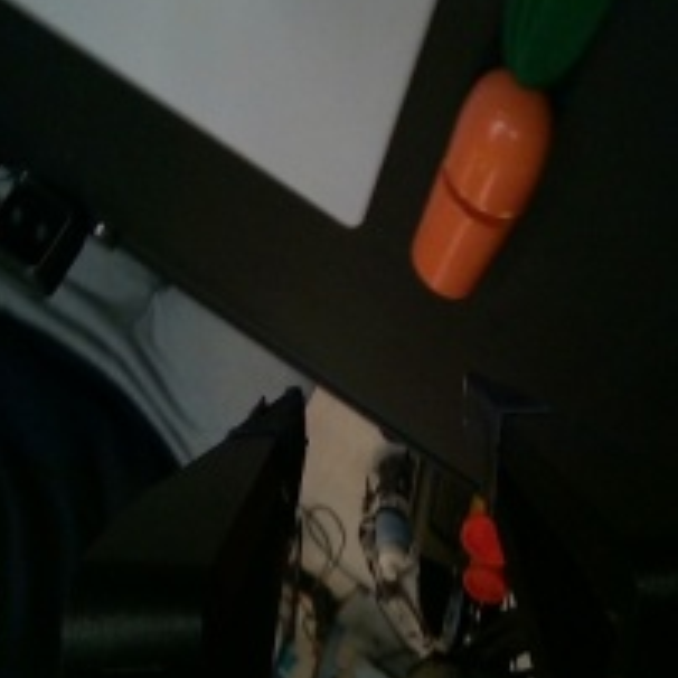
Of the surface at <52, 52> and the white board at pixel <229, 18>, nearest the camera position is the white board at pixel <229, 18>.
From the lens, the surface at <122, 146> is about 11 inches away.
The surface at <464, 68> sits 8 inches from the camera.
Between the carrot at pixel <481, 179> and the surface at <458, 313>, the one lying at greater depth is the surface at <458, 313>.
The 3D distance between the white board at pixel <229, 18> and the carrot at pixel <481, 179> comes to 5 inches.
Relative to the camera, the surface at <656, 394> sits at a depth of 10 inches.
